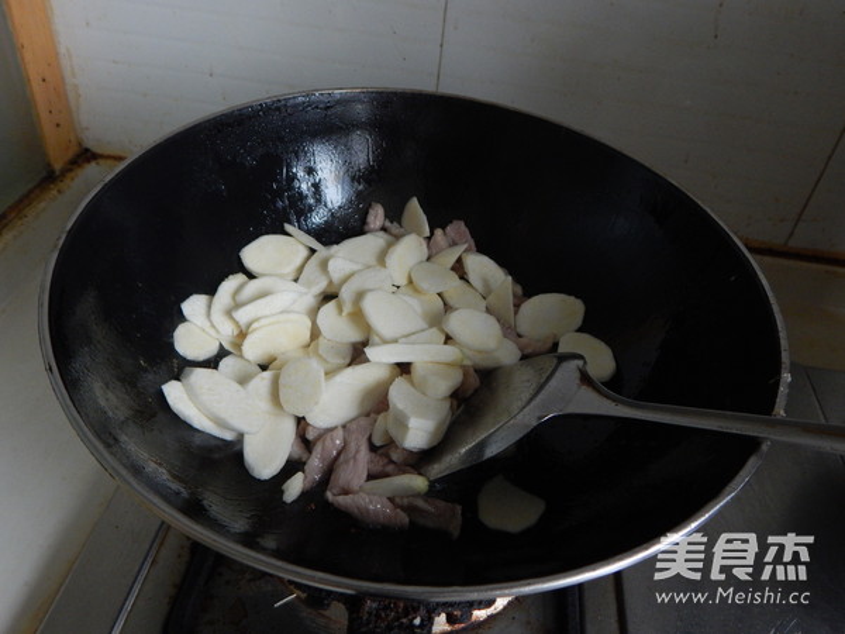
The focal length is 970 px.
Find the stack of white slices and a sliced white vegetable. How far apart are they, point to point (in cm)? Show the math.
Stack of white slices: pixel (357, 337), depth: about 47.2 cm
Sliced white vegetable: pixel (414, 352), depth: about 44.9 cm
Gap across the image: about 2.9 cm
Depth gap = 47.2 - 44.9 = 2.3 cm
Straight-line distance = sqrt(gap across the image^2 + depth gap^2) = sqrt(2.9^2 + 2.3^2) = 3.7 cm
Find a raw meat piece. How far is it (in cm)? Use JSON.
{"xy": [371, 510], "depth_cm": 41.5}
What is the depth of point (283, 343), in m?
0.469
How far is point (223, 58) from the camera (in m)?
0.573
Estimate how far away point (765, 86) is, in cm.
54.0
